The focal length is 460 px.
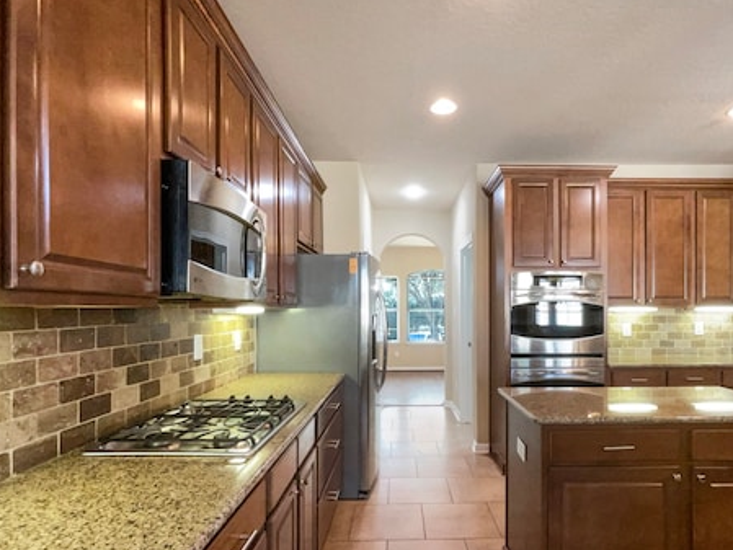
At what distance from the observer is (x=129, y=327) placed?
182 cm

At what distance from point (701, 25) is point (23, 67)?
2565mm

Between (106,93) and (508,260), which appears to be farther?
(508,260)

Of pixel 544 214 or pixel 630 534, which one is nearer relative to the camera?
pixel 630 534

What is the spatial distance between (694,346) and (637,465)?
9.37 feet

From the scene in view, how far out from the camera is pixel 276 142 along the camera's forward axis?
8.81ft

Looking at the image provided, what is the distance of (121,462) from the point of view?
4.50 feet

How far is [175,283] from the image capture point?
1.39 meters

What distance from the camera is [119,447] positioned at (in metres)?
1.47

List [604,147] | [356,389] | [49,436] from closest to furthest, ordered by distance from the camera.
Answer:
[49,436]
[356,389]
[604,147]

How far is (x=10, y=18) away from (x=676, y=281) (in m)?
4.33

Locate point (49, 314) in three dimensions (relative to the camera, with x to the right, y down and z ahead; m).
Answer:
(-0.92, 0.12, 1.45)

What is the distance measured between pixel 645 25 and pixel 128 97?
217 cm

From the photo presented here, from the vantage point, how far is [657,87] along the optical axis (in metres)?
2.69

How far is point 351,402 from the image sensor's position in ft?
10.1

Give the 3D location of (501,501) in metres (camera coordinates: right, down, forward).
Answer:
(0.93, 1.54, 2.98)

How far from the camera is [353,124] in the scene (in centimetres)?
347

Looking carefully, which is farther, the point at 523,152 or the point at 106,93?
the point at 523,152

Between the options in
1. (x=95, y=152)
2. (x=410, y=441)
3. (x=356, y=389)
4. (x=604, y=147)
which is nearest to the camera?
(x=95, y=152)

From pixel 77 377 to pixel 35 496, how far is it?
47cm

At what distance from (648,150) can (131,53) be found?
3.91 meters

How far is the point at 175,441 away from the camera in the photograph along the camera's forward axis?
59.4 inches

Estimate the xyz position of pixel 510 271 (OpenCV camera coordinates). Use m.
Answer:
(1.13, -0.02, 3.54)
